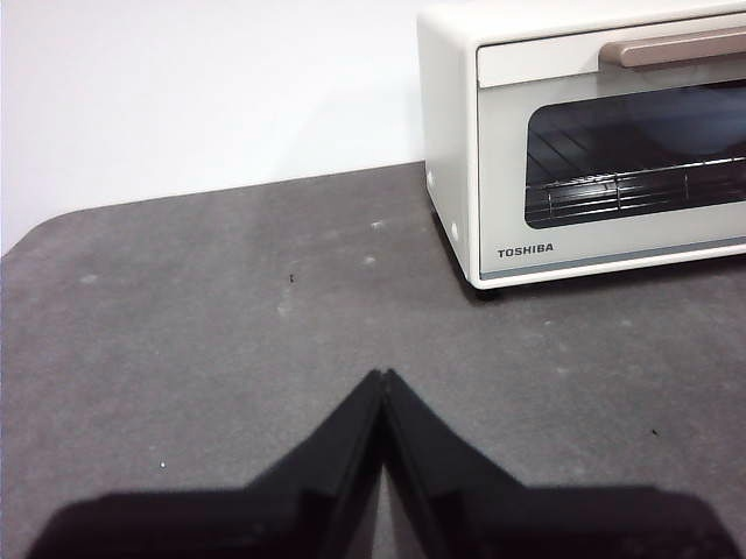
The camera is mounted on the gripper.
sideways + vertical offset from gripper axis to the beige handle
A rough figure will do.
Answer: Move 19 cm right and 9 cm up to align with the beige handle.
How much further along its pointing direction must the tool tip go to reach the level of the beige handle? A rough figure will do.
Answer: 21 cm ahead.
